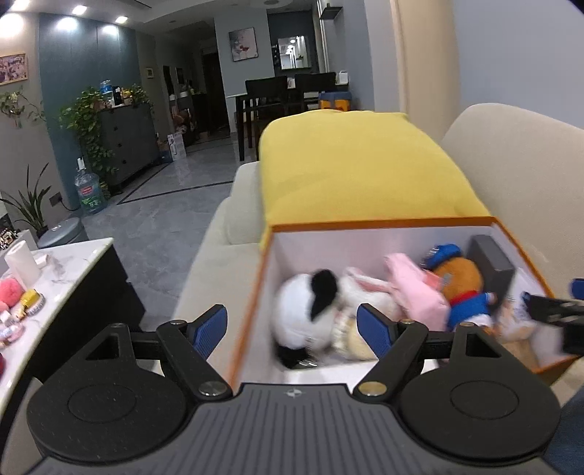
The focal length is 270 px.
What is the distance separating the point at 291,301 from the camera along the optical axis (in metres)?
0.298

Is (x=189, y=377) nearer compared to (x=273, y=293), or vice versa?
(x=189, y=377)

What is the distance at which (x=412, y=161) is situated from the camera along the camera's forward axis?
0.481 m

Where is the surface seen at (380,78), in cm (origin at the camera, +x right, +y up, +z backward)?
(52.8, 100.6, -141.2)

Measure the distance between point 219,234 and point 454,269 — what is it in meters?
0.525

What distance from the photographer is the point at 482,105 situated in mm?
535

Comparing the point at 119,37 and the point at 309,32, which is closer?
the point at 119,37

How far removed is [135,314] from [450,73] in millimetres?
2065

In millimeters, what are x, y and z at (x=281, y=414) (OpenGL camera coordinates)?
(-3, -37, -51)

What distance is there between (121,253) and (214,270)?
120.6 centimetres

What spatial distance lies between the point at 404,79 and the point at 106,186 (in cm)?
254.5

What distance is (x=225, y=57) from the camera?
2.791m

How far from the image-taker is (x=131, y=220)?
5.628ft

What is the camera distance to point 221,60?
281.6 centimetres

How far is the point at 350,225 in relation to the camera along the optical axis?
330 millimetres

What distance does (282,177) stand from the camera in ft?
1.732

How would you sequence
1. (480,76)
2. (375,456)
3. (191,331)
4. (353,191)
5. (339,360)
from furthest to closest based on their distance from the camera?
(480,76)
(353,191)
(339,360)
(191,331)
(375,456)

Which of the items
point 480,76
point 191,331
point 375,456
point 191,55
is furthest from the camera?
point 191,55

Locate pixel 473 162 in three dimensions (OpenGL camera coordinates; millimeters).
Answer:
(430, 190, -540)

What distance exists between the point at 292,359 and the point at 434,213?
1.148ft

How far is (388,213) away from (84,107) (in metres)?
2.472

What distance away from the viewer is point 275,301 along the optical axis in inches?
12.29

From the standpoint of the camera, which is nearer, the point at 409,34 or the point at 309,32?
the point at 409,34
